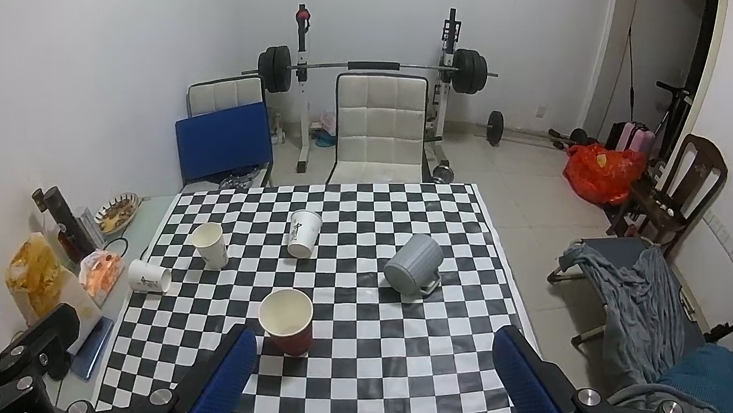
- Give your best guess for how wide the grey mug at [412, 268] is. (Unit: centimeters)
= 12.4
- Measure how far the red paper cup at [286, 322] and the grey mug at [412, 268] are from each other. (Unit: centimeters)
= 25.0
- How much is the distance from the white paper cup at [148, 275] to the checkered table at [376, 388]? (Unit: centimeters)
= 52.5
